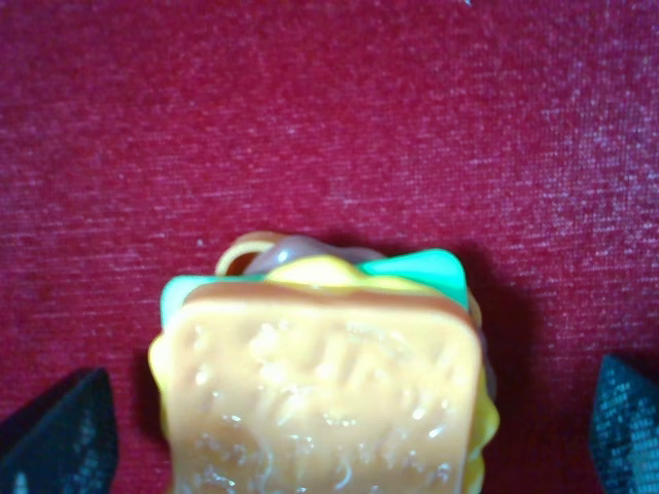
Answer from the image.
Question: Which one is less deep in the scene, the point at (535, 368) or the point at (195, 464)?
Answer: The point at (195, 464)

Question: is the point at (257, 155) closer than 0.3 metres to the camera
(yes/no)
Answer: Yes

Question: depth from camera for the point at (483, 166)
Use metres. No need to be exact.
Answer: 0.11 metres

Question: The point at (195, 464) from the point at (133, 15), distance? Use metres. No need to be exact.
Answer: 0.08 metres

